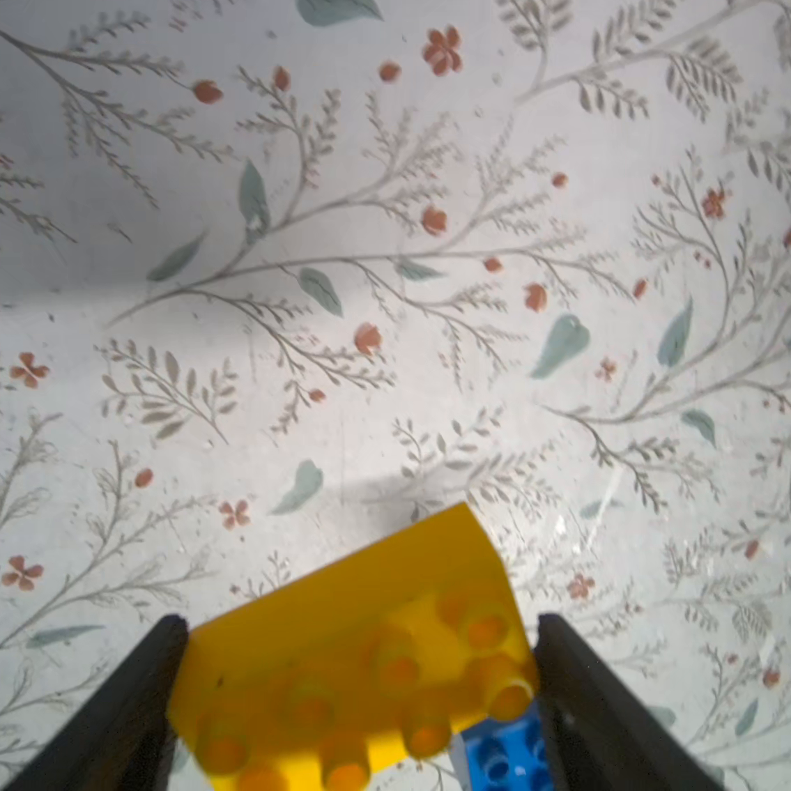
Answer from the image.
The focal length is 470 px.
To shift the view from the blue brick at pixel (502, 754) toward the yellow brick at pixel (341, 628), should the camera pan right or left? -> Left
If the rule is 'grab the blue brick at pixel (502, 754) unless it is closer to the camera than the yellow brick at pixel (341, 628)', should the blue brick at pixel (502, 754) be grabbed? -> Yes
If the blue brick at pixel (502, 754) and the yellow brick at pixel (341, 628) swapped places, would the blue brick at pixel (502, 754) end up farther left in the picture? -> Yes
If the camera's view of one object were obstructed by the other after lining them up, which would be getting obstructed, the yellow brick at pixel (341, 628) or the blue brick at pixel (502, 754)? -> The blue brick
